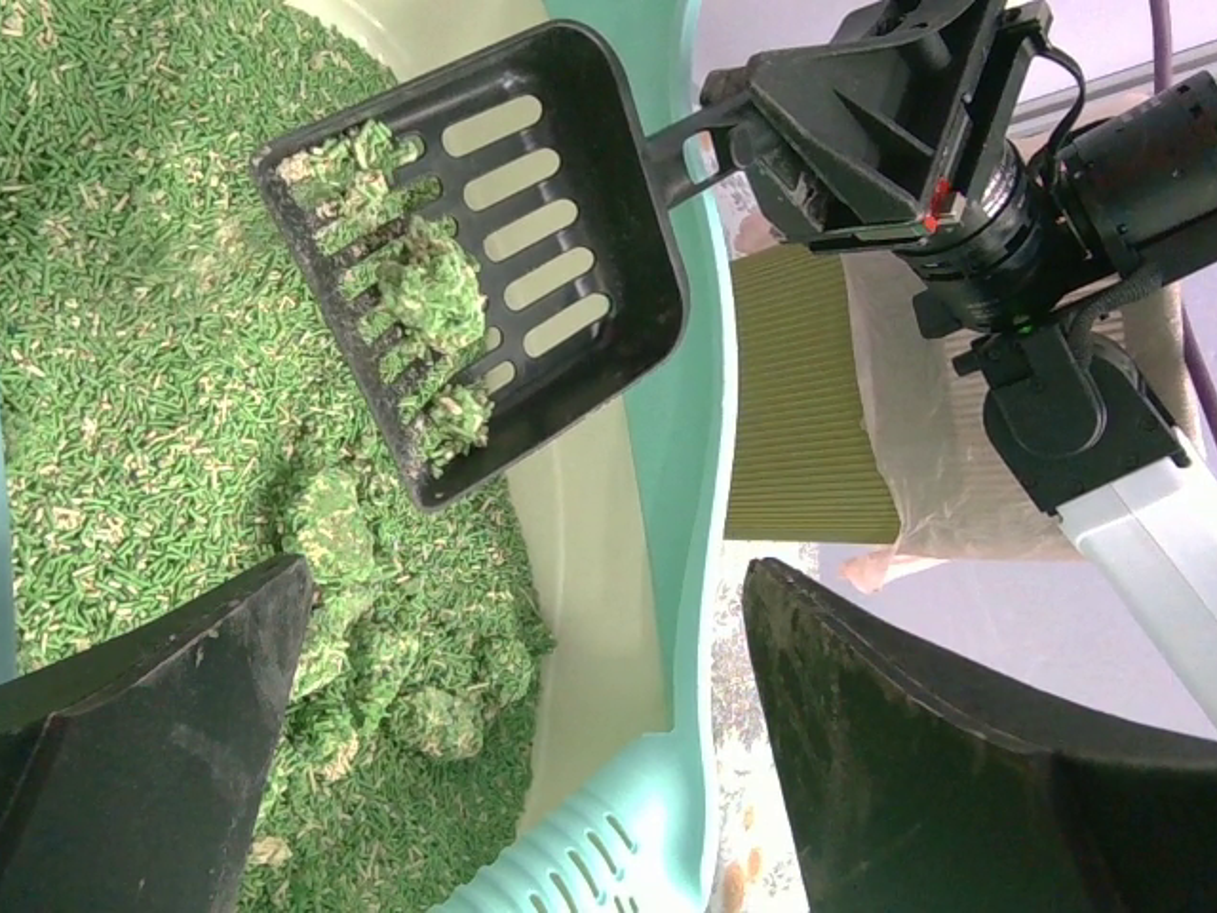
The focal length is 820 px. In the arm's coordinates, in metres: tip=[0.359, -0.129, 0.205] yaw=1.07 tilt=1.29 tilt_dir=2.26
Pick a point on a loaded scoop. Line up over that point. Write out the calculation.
Loaded scoop: at (489, 248)
Going straight down, the gripper lands at: (83, 601)
Offset right in the image: about 0.042 m
Offset up in the image: about 0.097 m
Image right, in the arm's axes = (cos(yaw), sin(yaw)) = (cos(1.07), sin(1.07)) = (0.480, 0.877)
Image up, in the arm's axes = (-sin(yaw), cos(yaw)) = (-0.877, 0.480)
Move = offset right * image right + offset up * image up = 0.042 * (0.480, 0.877) + 0.097 * (-0.877, 0.480) = (-0.065, 0.083) m
Target = tip + move = (0.359, -0.129) + (-0.065, 0.083) = (0.294, -0.046) m
Distance to move = sqrt((-0.065)^2 + 0.083^2) = 0.105 m
Lined up before moving (within 0.02 m)? 0.105 >= 0.02, so no
